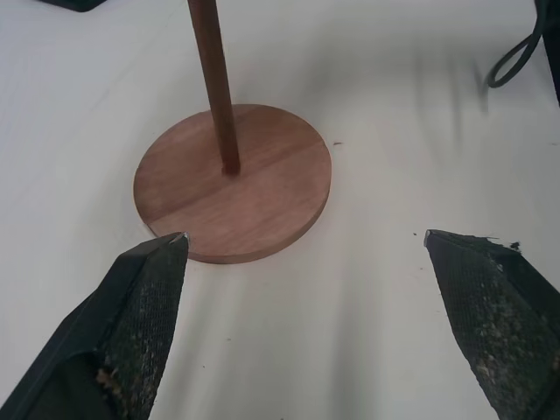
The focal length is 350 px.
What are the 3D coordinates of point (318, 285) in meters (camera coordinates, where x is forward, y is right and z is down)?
(0.198, 0.022, 0.043)

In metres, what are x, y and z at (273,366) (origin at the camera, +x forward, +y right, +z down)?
(0.173, -0.003, 0.078)

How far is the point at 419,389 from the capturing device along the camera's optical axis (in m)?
0.161

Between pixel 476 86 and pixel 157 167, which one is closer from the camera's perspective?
pixel 157 167

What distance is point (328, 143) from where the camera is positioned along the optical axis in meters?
0.264

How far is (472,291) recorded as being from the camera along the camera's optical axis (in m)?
0.080

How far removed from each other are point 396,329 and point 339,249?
0.181ft

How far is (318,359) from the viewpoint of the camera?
6.86 inches

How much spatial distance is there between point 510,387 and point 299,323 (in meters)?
0.125

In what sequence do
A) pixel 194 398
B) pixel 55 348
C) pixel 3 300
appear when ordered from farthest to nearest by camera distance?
pixel 3 300, pixel 194 398, pixel 55 348

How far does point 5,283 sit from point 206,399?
0.148m

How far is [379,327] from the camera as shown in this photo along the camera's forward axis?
0.595 feet

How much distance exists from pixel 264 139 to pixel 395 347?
0.162 meters

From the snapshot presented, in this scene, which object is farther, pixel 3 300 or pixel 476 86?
pixel 476 86

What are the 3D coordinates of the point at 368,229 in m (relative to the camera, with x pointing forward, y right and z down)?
(0.218, 0.056, 0.012)

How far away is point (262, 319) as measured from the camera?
0.616 feet

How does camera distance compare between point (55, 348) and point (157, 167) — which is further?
point (157, 167)

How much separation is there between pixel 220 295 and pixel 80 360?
0.144 meters

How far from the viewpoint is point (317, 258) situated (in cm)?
20.8

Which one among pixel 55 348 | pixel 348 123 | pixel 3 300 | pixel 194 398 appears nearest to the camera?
pixel 55 348

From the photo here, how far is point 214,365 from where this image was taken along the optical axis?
0.175 metres

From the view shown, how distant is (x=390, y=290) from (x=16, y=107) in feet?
1.185

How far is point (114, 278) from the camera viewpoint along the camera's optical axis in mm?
70
